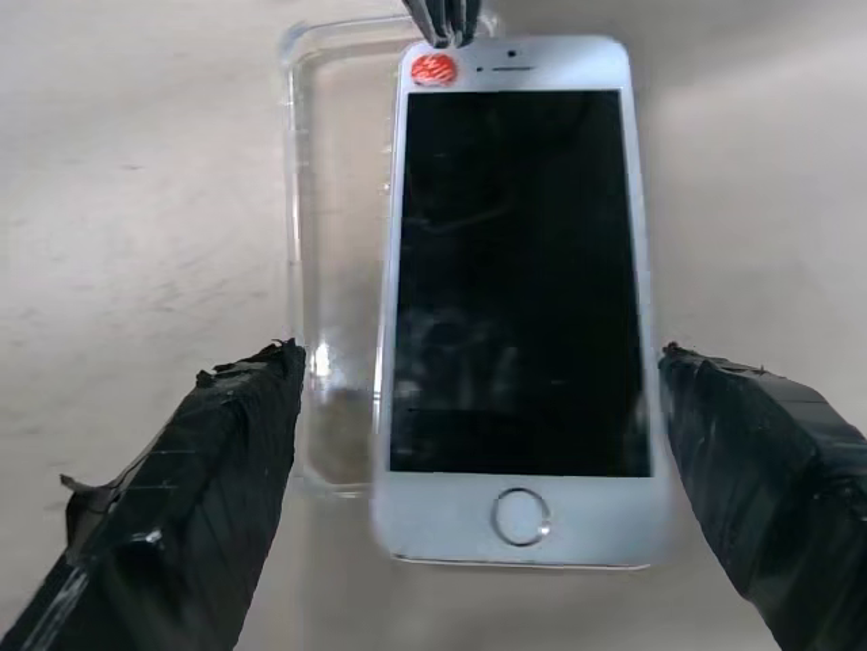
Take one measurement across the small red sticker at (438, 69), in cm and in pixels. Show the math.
Actual size ≈ 1.1 cm
Opposite edges: (411, 69), (455, 69)
Apparent size = 455 - 411 = 44 px
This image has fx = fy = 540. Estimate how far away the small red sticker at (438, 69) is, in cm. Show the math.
Depth = focal length * actual size / apparent size = 540 * 1.1 / 44 = 13.5 cm
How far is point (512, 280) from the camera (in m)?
0.11
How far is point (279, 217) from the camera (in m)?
0.13
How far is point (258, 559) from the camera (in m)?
0.08
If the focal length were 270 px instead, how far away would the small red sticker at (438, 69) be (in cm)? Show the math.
Depth = focal length * actual size / apparent size = 270 * 1.1 / 44 = 6.8 cm
